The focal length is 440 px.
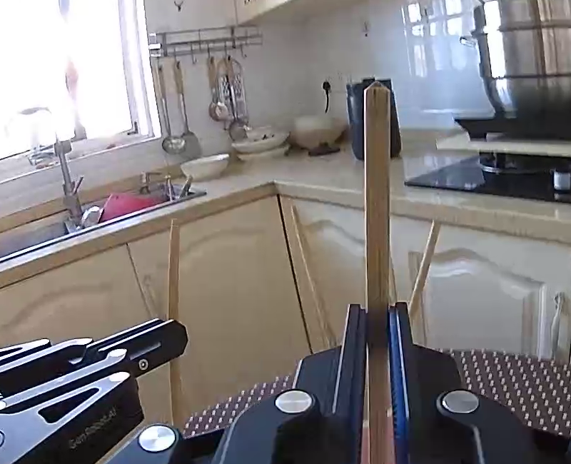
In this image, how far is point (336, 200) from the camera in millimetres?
982

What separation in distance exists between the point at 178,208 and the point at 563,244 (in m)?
0.858

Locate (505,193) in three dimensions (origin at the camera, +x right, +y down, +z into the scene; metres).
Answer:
(0.390, -0.068, 0.712)

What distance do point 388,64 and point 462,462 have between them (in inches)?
62.66

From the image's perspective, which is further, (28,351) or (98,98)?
(98,98)

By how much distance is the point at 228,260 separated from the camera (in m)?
1.161

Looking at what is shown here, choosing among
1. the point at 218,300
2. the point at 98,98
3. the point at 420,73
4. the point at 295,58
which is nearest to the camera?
the point at 218,300

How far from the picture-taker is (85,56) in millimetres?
1434

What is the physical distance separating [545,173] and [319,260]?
23.98 inches

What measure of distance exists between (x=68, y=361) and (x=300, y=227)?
100.2 centimetres

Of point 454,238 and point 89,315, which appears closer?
point 454,238

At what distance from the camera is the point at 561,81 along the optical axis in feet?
2.188

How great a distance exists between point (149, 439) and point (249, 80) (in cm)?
175.0

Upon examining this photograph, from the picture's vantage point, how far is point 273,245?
4.038 feet

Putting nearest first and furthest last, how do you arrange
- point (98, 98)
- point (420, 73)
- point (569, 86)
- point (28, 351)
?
point (28, 351) < point (569, 86) < point (420, 73) < point (98, 98)

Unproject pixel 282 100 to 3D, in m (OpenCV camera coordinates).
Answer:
(-0.024, -0.547, 1.787)

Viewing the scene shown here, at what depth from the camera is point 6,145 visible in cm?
132.0

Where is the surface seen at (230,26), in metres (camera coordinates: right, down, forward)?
(-0.248, -0.803, 1.606)

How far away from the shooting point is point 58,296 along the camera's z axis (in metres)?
0.920

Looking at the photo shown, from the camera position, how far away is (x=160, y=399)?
1.104 m

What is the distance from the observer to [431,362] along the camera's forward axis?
9.3cm

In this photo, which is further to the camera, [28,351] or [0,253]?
[0,253]

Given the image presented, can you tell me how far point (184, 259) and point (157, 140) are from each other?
2.155ft
